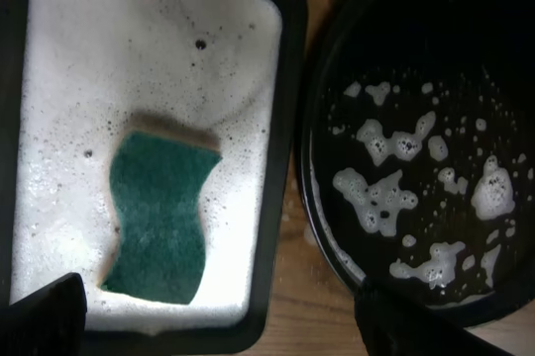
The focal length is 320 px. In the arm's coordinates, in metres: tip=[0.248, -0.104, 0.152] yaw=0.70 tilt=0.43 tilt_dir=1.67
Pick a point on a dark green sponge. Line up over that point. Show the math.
Dark green sponge: at (160, 167)
Spot straight below the gripper: (171, 206)
Error right in the image ≈ -0.007 m
Error up in the image ≈ 0.028 m
Image right, in the arm's axes = (cos(yaw), sin(yaw)) = (cos(0.70), sin(0.70)) = (0.765, 0.644)
Image up, in the arm's axes = (-sin(yaw), cos(yaw)) = (-0.644, 0.765)
Move = error right × image right + error up × image up = -0.007 × (0.765, 0.644) + 0.028 × (-0.644, 0.765) = (-0.023, 0.017) m
Target = tip + move = (0.248, -0.104) + (-0.023, 0.017) = (0.225, -0.087) m
Length of the move = √((-0.023)² + 0.017²) = 0.029 m
Lined up before moving (within 0.02 m)? 0.029 ≥ 0.02, so no
